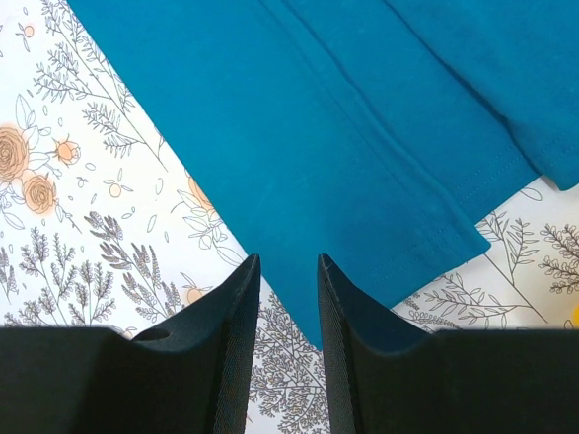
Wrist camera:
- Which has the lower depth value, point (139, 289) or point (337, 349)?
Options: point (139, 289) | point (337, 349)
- point (337, 349)
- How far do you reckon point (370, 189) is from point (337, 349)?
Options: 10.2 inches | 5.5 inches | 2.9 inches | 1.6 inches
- 5.5 inches
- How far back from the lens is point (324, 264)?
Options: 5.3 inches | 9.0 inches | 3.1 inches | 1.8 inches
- 5.3 inches
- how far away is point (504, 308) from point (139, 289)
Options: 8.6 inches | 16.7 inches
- 8.6 inches
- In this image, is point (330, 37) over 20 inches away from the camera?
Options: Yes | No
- No
